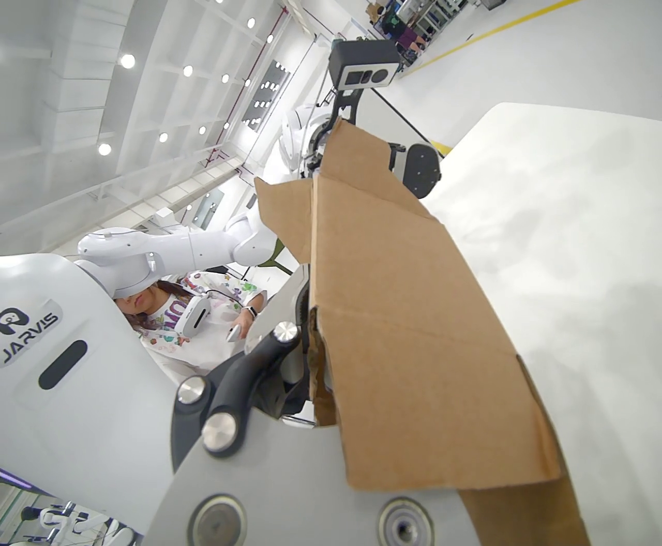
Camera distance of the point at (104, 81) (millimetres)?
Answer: 3578 millimetres
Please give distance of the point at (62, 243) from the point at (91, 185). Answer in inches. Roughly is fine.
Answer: 47 inches
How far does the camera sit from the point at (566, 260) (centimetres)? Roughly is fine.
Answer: 24 centimetres
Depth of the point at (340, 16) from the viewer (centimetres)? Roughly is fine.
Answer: 454 centimetres
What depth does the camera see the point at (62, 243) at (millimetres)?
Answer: 4317 millimetres
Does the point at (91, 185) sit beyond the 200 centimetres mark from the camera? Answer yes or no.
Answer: yes
